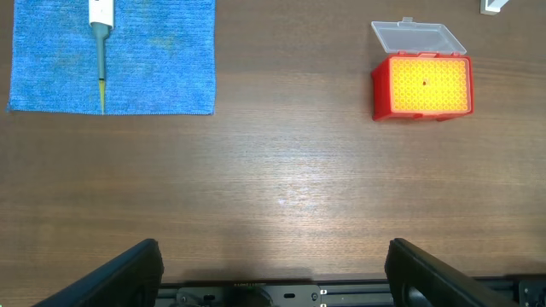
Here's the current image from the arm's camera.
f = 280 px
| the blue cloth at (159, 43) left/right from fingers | Left 0.190 meters. |
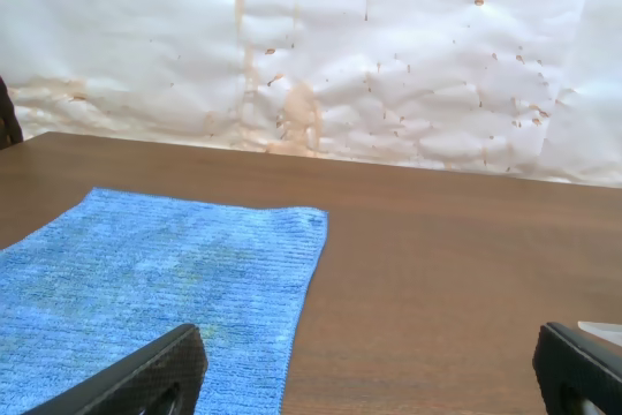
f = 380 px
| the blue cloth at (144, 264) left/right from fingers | Left 0.224 meters. |
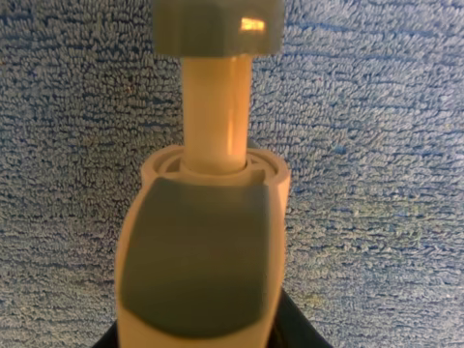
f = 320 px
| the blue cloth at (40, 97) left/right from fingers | Left 0.058 meters. |
